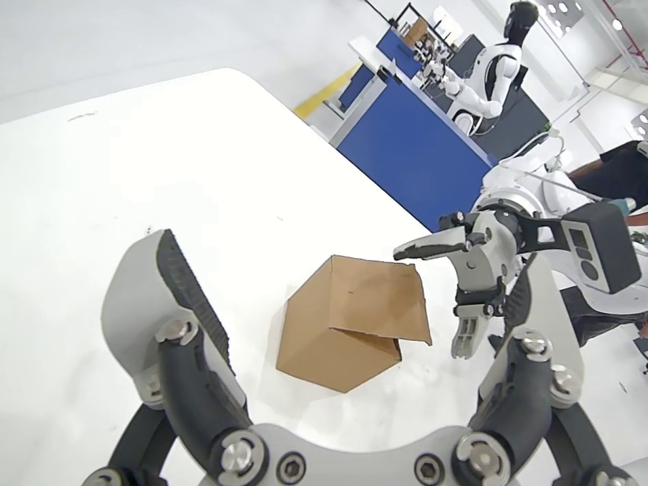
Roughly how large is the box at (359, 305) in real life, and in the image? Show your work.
Physical size ≈ 12.4 cm
Opposite edges: (349, 390), (365, 260)
Size in pixels = √((365 − 349)² + (390 − 260)²) = 131 px
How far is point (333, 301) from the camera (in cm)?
26.5
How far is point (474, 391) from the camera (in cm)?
46.4
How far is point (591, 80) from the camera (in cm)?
626.4
